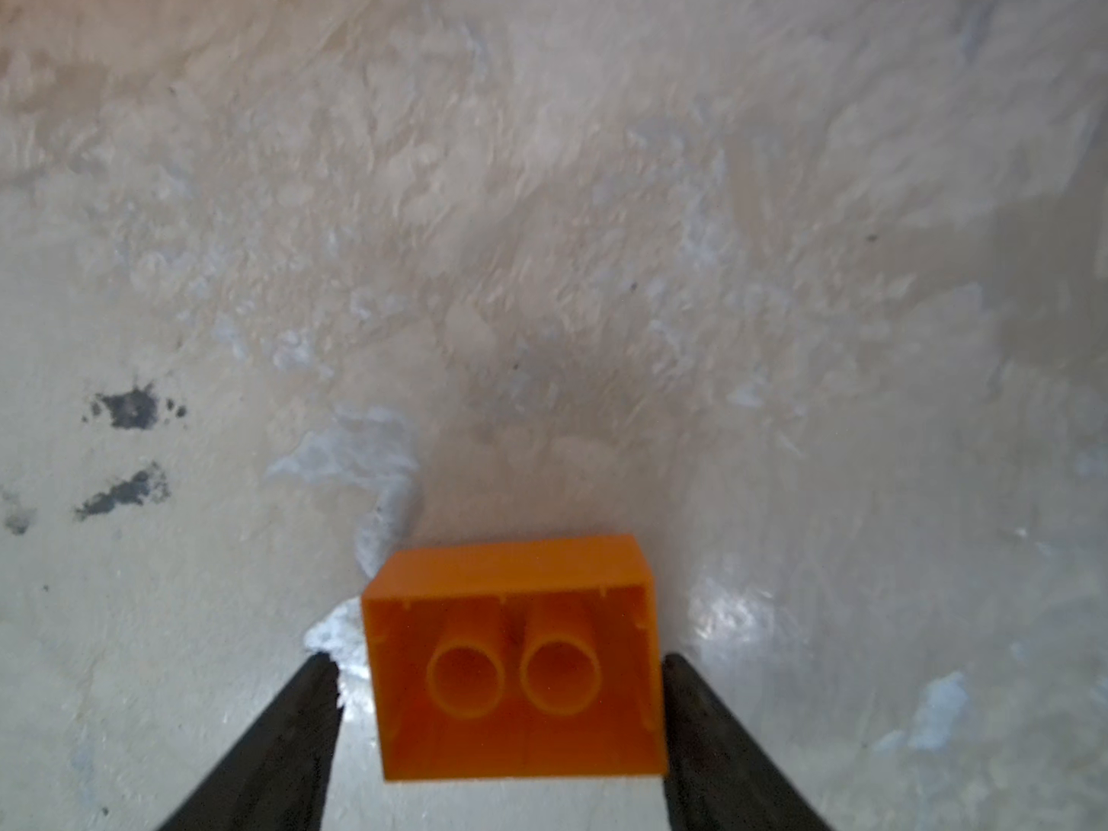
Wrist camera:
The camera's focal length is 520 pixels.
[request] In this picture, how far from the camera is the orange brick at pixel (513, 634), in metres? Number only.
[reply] 0.09
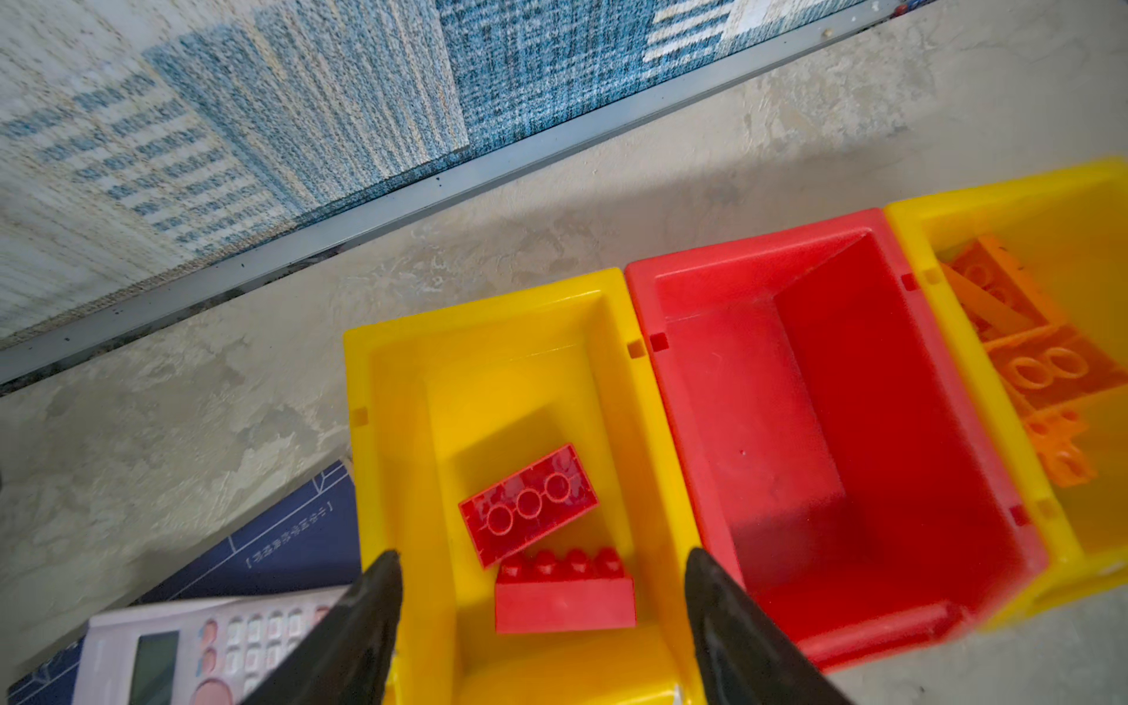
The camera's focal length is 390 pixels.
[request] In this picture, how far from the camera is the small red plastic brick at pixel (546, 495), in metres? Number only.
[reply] 0.20
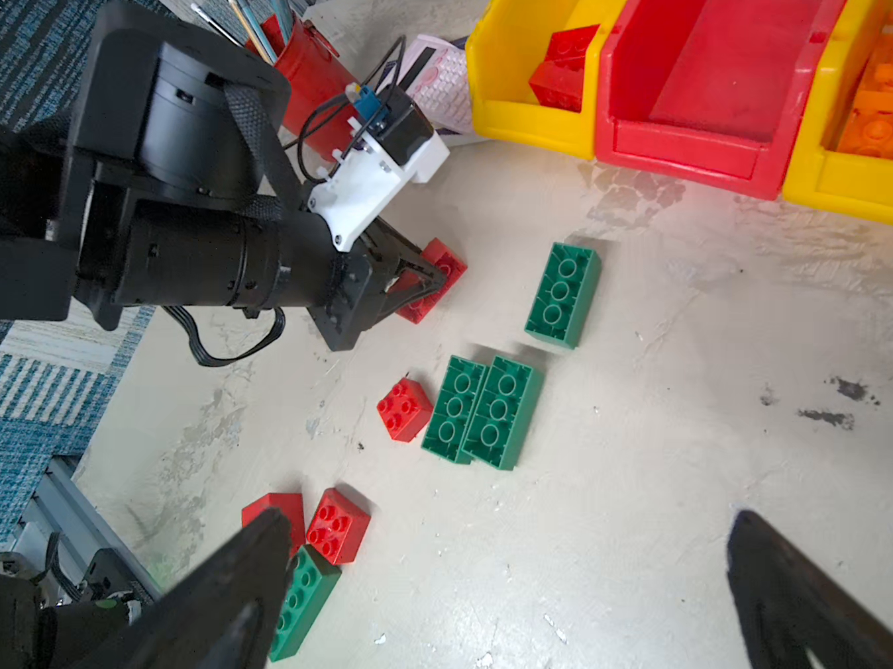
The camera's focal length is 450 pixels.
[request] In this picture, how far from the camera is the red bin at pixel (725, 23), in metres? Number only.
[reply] 0.34
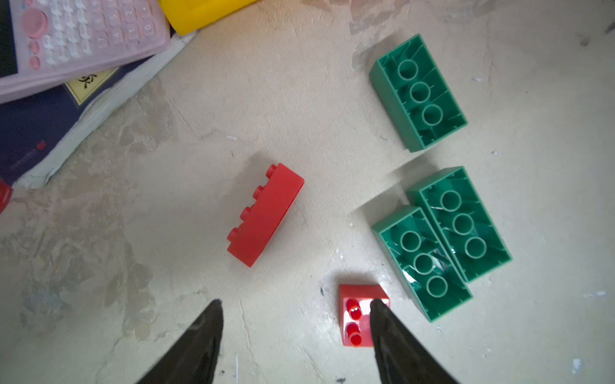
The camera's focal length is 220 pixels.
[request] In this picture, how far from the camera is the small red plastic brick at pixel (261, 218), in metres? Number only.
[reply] 0.14
